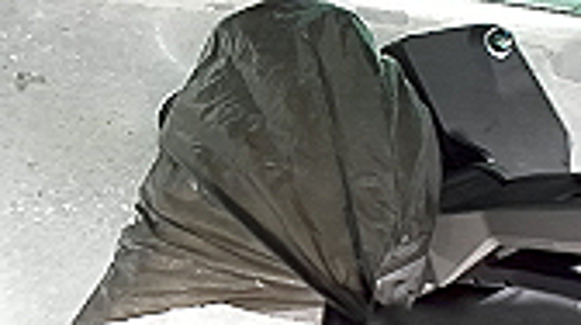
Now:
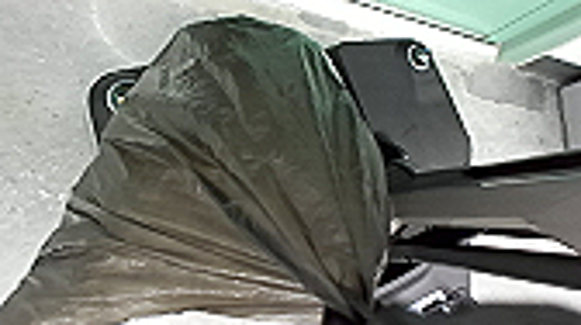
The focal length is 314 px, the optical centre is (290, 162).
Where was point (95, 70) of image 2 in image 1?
[162, 88]
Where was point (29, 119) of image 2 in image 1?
[109, 138]
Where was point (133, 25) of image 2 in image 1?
[193, 42]
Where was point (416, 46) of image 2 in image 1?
[494, 31]
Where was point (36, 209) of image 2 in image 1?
[118, 220]
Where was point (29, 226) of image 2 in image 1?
[113, 236]
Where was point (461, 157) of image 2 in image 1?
[559, 155]
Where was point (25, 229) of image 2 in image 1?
[110, 239]
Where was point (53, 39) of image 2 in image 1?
[126, 63]
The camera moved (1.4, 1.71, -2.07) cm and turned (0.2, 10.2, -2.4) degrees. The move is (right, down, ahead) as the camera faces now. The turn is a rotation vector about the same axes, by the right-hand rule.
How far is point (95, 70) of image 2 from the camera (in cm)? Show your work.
Match in image 1: (162, 88)
Lens distortion: small
Corrected for the turn = (162, 88) rotated by (-0.2, -10.2, 2.4) degrees = (95, 75)
Parallax in y = 75 - 70 = 5 px, too small to triangulate
Depth by eye: about 68.6 cm
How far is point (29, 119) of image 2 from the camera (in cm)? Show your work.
Match in image 1: (109, 138)
Lens distortion: small
Corrected for the turn = (109, 138) rotated by (-0.2, -10.2, 2.4) degrees = (27, 126)
Parallax in y = 126 - 119 = 7 px, too small to triangulate
Depth by eye: about 63.0 cm
